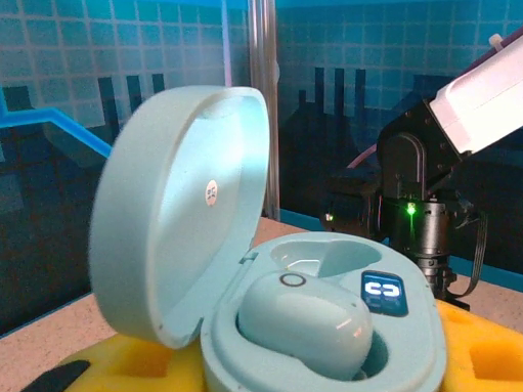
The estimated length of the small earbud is 2.0 centimeters.
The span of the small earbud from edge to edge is 1.2 centimeters.
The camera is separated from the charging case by 6.7 centimeters.
